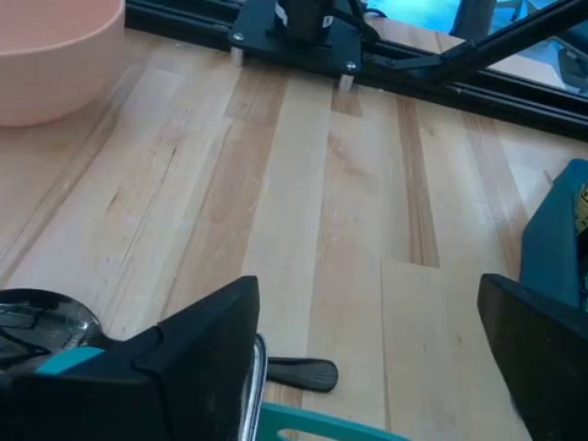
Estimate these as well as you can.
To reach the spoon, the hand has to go left.
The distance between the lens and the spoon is 17.0 cm.
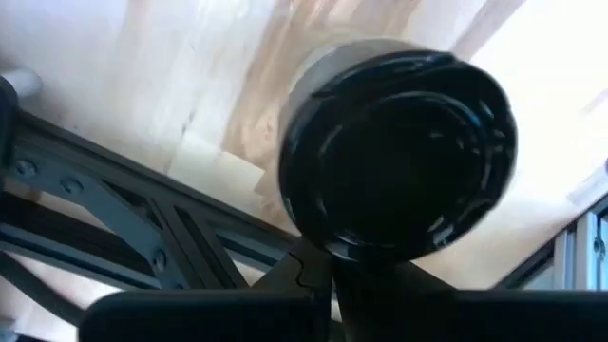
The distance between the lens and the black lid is 6.4 cm.
